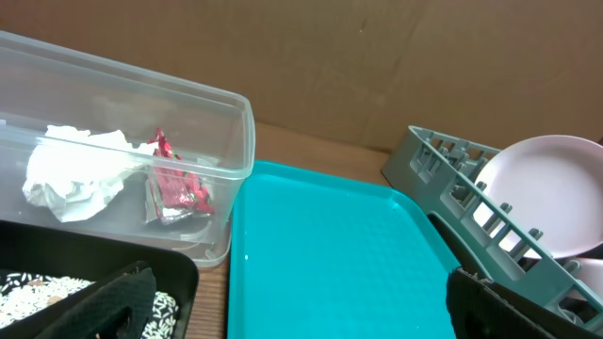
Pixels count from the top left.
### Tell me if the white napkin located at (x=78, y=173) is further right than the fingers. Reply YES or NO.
NO

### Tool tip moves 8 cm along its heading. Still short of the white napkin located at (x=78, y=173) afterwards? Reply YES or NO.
YES

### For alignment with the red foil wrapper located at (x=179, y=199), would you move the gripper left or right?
Left

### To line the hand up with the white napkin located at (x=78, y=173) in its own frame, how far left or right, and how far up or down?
0.176 m to the left, 0.035 m down

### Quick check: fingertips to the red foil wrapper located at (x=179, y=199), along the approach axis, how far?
Around 0.162 m

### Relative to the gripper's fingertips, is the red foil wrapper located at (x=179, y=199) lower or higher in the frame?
Higher

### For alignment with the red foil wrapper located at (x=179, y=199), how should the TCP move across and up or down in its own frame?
0.110 m to the left, 0.071 m down

